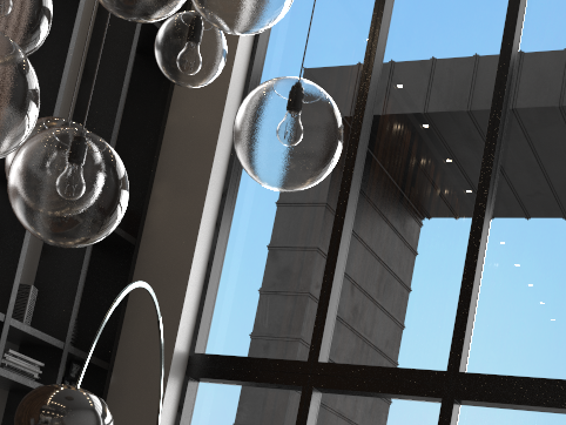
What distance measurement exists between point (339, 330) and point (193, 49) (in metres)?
3.82

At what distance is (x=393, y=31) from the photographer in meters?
6.75

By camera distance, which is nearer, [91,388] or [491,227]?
[491,227]

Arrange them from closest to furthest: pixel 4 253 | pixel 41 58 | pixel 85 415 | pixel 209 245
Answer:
pixel 85 415
pixel 4 253
pixel 41 58
pixel 209 245

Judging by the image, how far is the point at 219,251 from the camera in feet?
21.7

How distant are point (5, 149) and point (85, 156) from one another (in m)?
0.19

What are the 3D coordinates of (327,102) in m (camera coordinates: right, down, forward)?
(0.09, -0.22, 2.23)

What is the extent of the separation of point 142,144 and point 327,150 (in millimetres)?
4805

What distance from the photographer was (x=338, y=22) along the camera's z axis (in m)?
6.97

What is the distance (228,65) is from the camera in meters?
6.89

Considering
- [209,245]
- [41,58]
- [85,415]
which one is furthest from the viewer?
[209,245]

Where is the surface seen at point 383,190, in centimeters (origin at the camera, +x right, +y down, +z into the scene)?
(60, -12, 633)

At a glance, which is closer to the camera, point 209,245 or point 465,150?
point 465,150

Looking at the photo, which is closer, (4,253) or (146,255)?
(4,253)

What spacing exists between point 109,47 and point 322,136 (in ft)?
15.5

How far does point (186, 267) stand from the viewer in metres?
6.41

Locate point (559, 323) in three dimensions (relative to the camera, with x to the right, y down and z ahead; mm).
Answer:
(1484, 585, 5500)

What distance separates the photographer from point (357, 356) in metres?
5.95

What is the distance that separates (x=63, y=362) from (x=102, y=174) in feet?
13.5

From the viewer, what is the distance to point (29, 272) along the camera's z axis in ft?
20.4

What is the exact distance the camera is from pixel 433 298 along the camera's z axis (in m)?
5.89

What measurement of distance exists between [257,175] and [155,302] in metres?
2.37

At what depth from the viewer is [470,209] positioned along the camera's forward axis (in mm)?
6018
